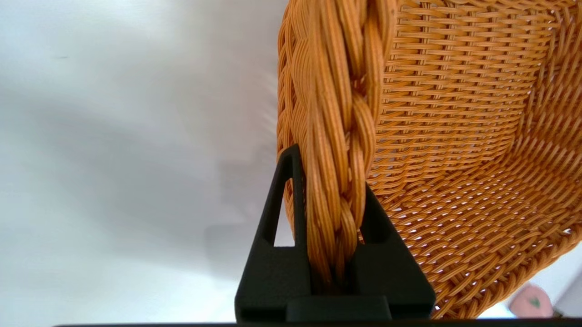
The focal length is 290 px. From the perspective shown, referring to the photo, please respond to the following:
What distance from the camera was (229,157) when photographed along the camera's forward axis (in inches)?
6.66

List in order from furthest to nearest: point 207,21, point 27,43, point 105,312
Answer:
point 105,312 > point 207,21 > point 27,43

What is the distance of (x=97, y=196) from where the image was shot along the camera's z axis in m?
0.142

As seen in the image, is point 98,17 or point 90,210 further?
point 90,210

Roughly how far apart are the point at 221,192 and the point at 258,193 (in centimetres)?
2.4

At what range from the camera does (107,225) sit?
15.0 centimetres

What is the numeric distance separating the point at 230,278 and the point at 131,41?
156 mm

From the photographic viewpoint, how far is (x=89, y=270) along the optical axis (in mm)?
155

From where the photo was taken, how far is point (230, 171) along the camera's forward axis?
0.173 metres

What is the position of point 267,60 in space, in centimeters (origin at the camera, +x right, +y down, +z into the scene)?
(-1.5, -5.8, 15.8)

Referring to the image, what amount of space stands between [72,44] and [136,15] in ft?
0.090

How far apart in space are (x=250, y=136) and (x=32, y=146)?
0.322 feet

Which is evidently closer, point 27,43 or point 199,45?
point 27,43

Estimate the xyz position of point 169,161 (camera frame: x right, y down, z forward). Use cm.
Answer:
(-6.6, -0.3, 15.3)

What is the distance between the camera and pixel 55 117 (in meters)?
0.123

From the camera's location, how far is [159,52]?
0.433 feet

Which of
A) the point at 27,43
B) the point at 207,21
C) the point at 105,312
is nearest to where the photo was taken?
the point at 27,43

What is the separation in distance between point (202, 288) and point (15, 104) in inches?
5.62

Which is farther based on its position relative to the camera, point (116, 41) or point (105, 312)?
point (105, 312)

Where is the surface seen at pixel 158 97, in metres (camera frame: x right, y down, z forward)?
(-0.065, -0.033, 0.139)

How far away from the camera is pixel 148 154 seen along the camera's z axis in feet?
0.482

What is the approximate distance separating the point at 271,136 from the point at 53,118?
10.3 cm

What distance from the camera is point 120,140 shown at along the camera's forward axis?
0.453 ft
